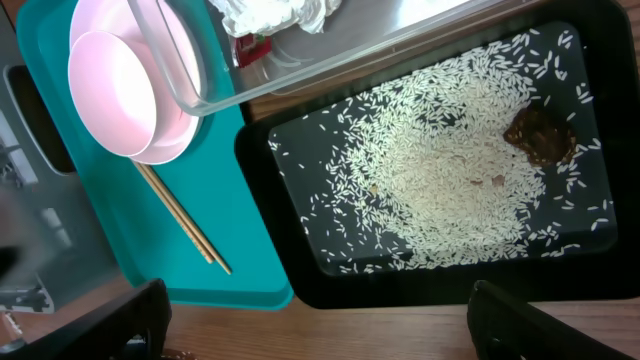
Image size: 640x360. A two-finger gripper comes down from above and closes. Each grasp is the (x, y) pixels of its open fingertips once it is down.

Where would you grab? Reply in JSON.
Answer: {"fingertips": [[321, 99], [395, 8]]}

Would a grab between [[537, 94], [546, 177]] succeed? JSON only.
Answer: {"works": true}

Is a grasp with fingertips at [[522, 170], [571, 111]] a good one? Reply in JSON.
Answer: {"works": true}

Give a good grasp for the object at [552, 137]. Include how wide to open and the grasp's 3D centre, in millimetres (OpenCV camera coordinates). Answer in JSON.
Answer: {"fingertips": [[515, 169], [571, 108]], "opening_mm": 51, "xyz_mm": [153, -26, 219]}

